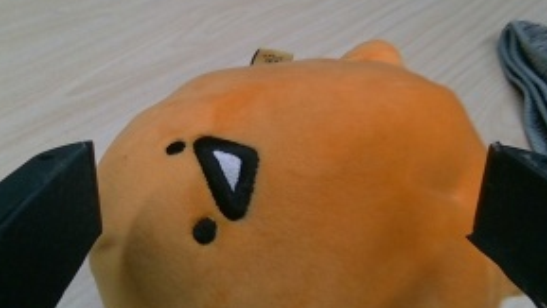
### Could you check which is nearer to the camera, the spot at pixel <530, 51> or the spot at pixel <421, 2>?
The spot at pixel <530, 51>.

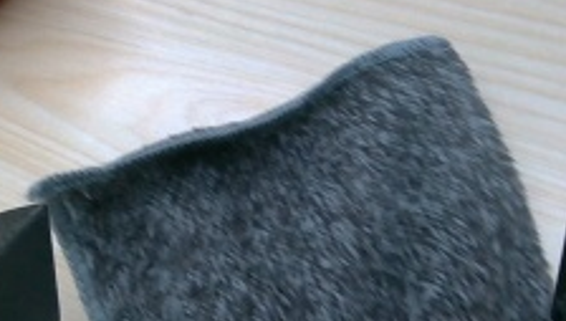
### Could you check which is nearer to the camera, the spot at pixel <46, 150> or the spot at pixel <228, 213>?
The spot at pixel <228, 213>.

